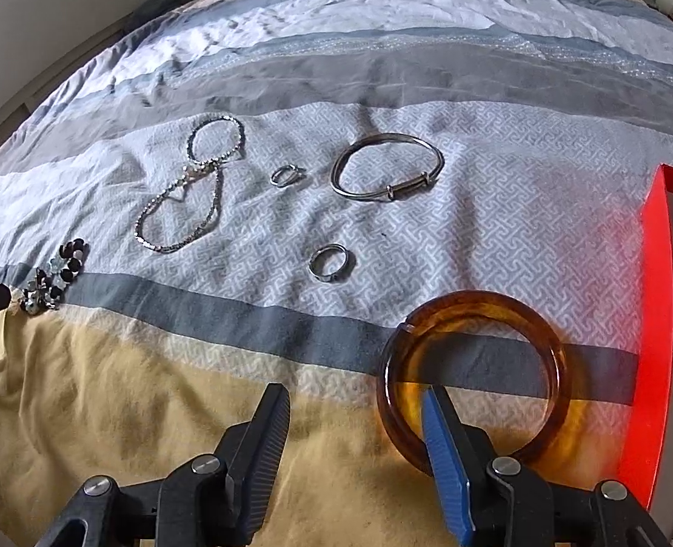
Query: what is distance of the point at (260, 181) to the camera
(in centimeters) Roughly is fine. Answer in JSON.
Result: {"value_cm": 24}
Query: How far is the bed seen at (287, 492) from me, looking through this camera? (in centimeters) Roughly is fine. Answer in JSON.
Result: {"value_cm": 12}
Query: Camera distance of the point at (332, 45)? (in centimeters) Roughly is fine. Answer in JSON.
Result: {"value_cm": 39}
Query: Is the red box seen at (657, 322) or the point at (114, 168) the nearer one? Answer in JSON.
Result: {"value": "red box seen at (657, 322)"}
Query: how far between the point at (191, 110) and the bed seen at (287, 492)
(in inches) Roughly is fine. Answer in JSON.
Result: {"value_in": 14}
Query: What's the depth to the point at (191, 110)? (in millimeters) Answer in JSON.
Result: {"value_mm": 337}
